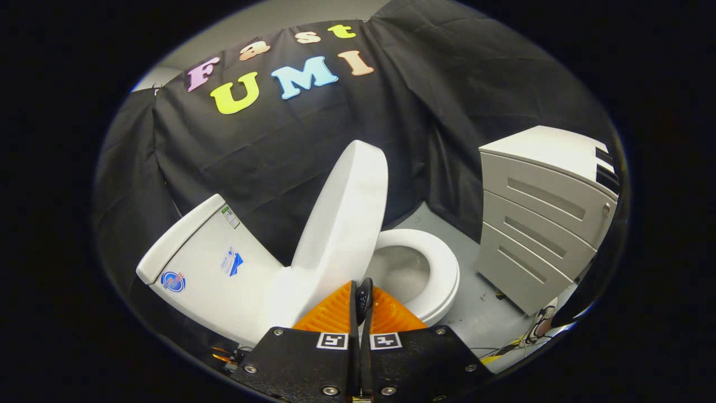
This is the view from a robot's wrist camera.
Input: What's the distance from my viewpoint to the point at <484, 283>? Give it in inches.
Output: approx. 19.6 inches
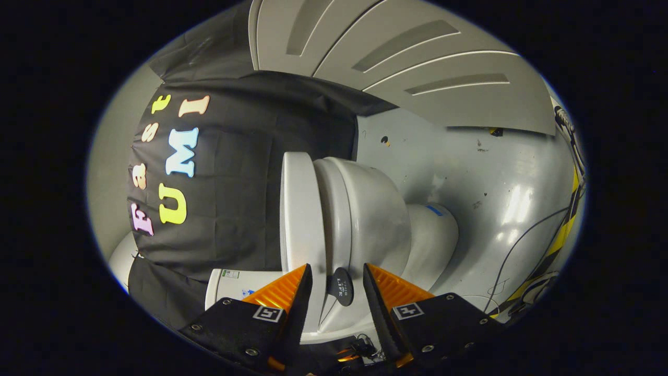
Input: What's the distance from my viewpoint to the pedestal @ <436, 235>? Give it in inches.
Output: approx. 11.2 inches
